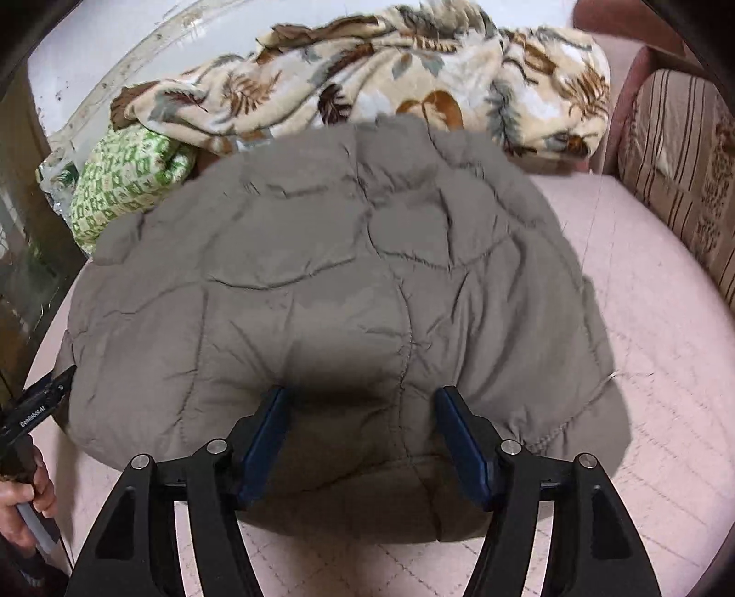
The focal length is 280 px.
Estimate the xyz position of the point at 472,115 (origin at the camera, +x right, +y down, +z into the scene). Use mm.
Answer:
(157, -287, 306)

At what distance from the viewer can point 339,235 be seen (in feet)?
0.46

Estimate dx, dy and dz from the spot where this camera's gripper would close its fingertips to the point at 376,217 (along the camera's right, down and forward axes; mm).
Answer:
(7, -91, 21)

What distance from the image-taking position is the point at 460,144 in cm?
21.1

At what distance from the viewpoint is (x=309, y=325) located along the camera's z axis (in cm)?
11.5

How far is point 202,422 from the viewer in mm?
100

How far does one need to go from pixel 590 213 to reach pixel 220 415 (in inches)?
17.82

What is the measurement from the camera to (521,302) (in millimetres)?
111

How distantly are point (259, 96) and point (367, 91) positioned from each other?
0.654 feet

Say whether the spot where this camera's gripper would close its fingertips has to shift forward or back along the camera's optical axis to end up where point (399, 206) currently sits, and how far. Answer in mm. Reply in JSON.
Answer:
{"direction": "forward", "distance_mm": 28}

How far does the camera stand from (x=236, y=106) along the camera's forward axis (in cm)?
34.8

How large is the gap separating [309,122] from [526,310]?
0.43 metres

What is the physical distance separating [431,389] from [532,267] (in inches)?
3.06

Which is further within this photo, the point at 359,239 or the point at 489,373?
the point at 359,239

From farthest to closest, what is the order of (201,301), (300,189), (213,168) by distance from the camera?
1. (213,168)
2. (300,189)
3. (201,301)

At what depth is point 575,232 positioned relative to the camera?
0.837 ft

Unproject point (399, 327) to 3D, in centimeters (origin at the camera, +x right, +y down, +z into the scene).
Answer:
(1.5, 0.4, 11.7)

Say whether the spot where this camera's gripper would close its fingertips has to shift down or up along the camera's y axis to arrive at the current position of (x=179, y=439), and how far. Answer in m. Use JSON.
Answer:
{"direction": "down", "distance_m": 0.018}

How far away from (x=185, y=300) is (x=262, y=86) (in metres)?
0.49

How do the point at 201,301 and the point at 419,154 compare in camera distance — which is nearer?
the point at 201,301

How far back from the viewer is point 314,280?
0.12m

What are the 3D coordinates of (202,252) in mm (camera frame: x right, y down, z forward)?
(-93, -37, 143)

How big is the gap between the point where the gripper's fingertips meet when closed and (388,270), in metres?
0.06

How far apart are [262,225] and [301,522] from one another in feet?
0.50

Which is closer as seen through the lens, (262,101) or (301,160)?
(301,160)

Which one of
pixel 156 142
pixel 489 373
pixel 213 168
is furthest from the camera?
pixel 156 142

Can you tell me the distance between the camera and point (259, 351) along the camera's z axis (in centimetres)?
11.1
